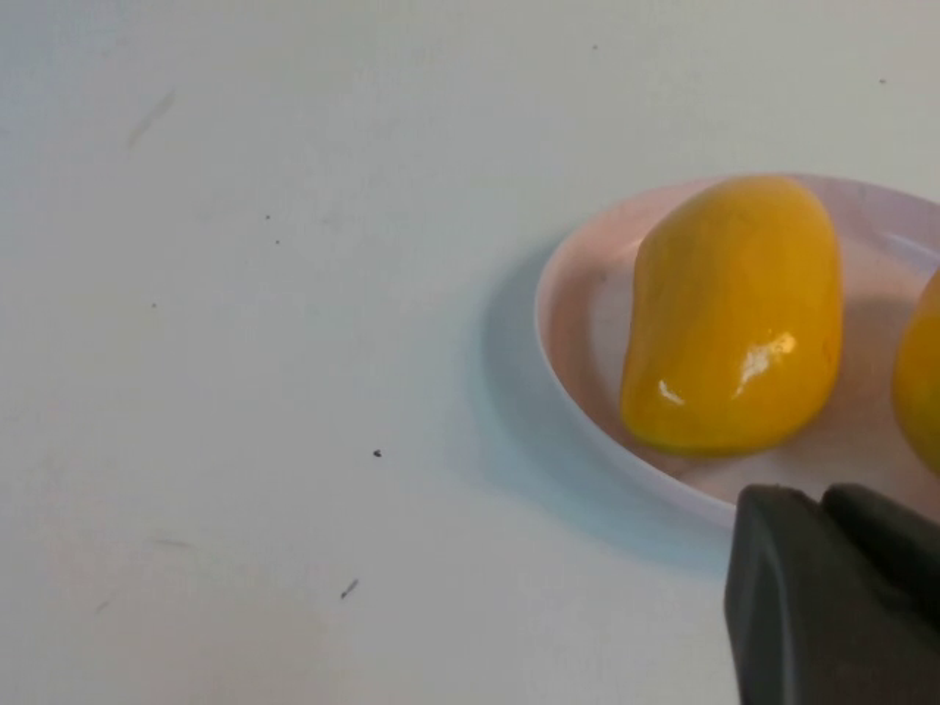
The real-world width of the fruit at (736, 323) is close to 6.0 centimetres.
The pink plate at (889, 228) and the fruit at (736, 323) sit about 14.8 centimetres from each other.
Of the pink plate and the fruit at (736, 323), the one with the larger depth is the pink plate.
